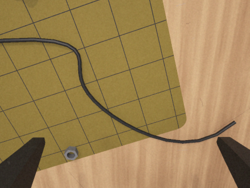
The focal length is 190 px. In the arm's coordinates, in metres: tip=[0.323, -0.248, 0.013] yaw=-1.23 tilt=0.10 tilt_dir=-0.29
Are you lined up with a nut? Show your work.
Nut: at (71, 155)
Where the gripper would land: (120, 91)
Error right in the image ≈ -0.054 m
Error up in the image ≈ -0.074 m
Image right, in the arm's axes = (cos(yaw), sin(yaw)) = (cos(-1.23), sin(-1.23)) = (0.334, -0.942)
Image up, in the arm's axes = (-sin(yaw), cos(yaw)) = (0.942, 0.334)
Move = error right · image right + error up · image up = -0.054 · (0.334, -0.942) + (-0.074) · (0.942, 0.334) = (-0.088, 0.026) m
Goal = tip + move = (0.323, -0.248) + (-0.088, 0.026) = (0.235, -0.222) m
Length of the move = √((-0.088)² + 0.026²) = 0.092 m
Lined up (within 0.02 m)? 0.092 ≥ 0.02, so no
